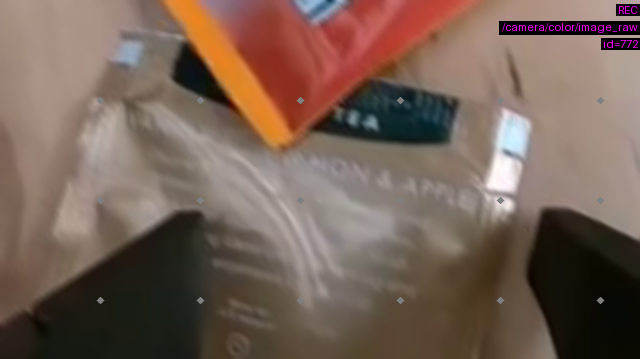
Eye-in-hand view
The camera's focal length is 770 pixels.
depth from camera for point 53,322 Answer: 7.2 cm
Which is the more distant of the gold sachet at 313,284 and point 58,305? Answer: the gold sachet at 313,284
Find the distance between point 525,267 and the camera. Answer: 11.2 cm
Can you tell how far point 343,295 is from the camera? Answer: 11.0 cm
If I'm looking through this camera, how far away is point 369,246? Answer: 11.0 cm
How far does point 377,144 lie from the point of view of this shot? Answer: 11.1 cm
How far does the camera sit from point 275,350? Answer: 11.1 cm
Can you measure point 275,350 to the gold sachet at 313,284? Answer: 1.1 cm
